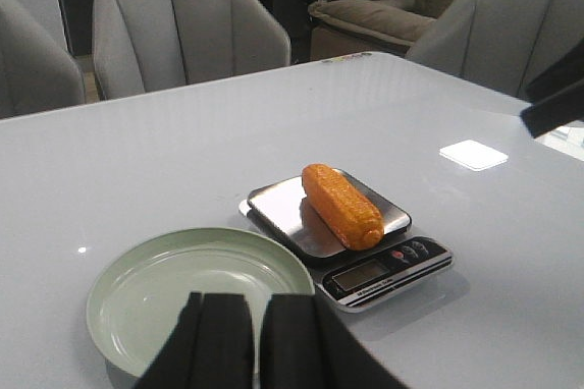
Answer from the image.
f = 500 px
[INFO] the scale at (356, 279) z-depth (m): 0.466
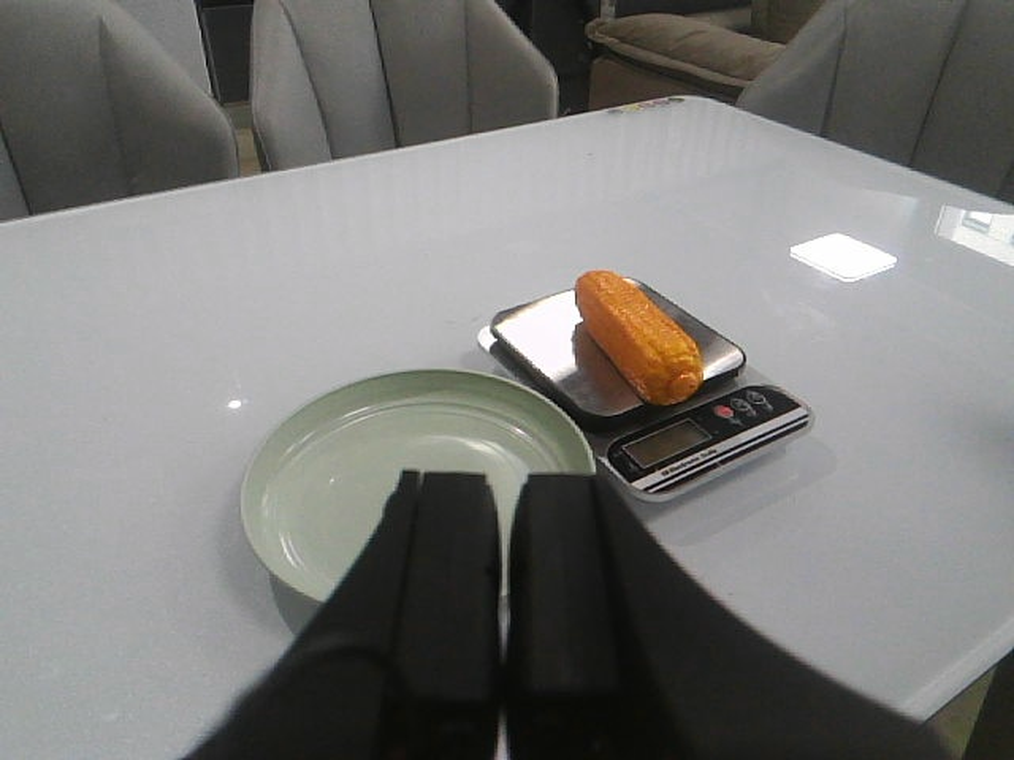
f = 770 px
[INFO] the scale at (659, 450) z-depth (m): 0.467
